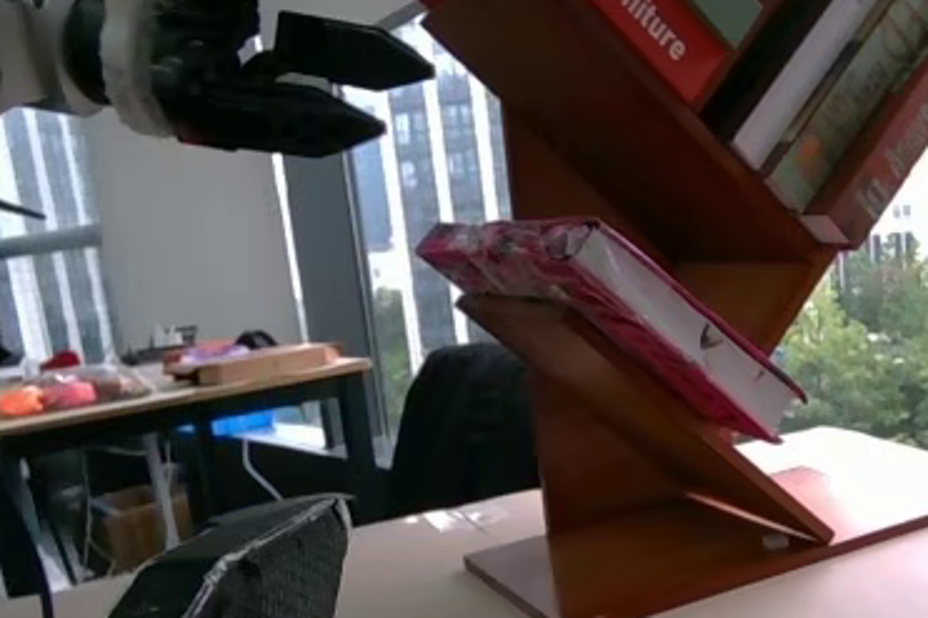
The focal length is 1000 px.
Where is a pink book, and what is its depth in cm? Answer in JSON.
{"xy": [611, 303], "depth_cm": 45.2}
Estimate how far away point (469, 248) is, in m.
0.510
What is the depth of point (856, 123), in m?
0.497
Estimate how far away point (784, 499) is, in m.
0.545
